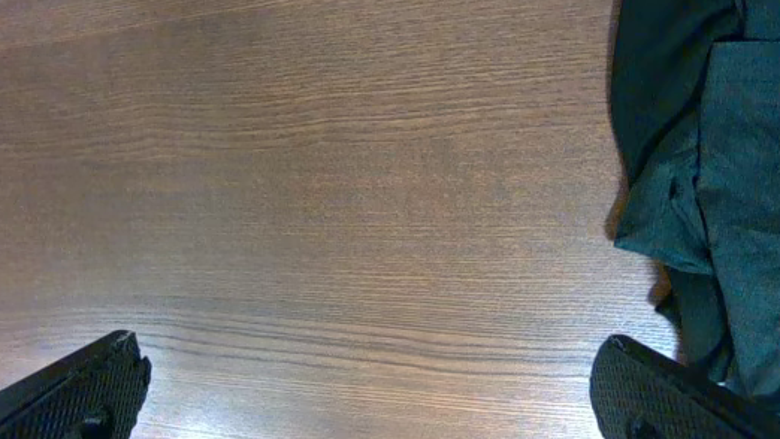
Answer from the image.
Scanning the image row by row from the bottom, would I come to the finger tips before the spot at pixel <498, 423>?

No.

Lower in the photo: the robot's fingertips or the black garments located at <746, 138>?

The robot's fingertips.

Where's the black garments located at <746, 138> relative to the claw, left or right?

Right.

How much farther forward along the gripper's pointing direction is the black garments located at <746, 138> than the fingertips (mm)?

183 millimetres.

